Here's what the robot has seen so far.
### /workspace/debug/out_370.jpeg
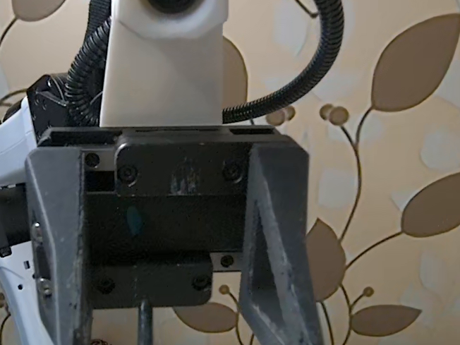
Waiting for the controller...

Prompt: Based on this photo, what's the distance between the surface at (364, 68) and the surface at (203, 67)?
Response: 586 mm

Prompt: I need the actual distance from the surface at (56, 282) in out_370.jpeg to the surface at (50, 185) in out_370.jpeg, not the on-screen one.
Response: 39 mm

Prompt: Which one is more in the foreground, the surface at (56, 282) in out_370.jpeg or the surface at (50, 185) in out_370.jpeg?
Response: The surface at (56, 282) in out_370.jpeg

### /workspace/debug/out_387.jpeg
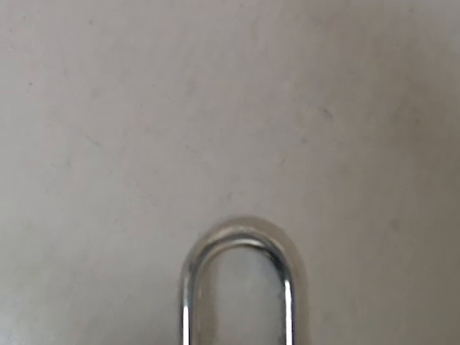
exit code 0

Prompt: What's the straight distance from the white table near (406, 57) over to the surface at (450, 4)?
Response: 16 mm

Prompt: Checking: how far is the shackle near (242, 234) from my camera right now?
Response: 104 mm

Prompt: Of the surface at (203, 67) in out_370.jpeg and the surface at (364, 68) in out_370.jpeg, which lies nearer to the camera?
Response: The surface at (203, 67) in out_370.jpeg

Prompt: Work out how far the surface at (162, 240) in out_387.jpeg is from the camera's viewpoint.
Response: 101 mm

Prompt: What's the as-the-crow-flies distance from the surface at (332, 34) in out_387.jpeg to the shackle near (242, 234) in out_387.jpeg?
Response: 47 mm

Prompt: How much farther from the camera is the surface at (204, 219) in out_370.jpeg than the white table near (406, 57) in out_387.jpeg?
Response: 82 mm

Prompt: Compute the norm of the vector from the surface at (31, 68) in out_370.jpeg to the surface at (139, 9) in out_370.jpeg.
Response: 602 mm

